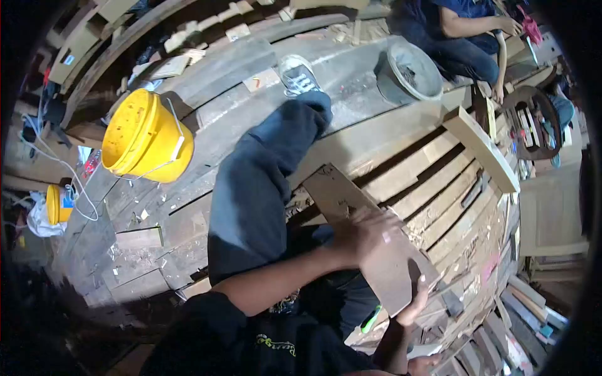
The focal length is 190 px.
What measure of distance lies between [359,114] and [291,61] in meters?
0.38

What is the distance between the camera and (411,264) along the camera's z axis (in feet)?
0.97

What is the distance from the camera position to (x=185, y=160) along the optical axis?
562 mm

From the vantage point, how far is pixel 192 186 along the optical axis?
675 mm

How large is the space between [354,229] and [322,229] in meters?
0.19

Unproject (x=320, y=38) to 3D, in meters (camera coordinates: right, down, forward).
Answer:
(0.107, -0.743, 0.706)

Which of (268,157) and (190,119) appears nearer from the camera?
(268,157)

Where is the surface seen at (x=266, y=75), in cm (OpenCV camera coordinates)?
(-12.7, -45.7, 64.8)

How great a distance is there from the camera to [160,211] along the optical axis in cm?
69.4

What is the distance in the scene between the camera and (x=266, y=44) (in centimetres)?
57.0

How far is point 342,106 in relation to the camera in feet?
2.40

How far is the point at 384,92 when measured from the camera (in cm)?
70.4

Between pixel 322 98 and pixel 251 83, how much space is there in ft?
1.05

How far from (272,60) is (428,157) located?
2.389 ft

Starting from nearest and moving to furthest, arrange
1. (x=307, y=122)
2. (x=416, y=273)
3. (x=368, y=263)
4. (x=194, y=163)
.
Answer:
(x=416, y=273)
(x=368, y=263)
(x=307, y=122)
(x=194, y=163)

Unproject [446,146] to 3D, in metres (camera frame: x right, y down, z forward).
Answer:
(0.623, -0.196, 0.622)

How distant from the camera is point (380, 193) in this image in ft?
2.01

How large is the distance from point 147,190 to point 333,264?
2.749 feet

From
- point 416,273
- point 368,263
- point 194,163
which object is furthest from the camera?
point 194,163

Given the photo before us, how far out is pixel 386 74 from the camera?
62.7 cm

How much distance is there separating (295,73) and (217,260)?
0.53m

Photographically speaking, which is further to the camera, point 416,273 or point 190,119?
point 190,119

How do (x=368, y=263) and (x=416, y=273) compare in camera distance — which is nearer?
(x=416, y=273)
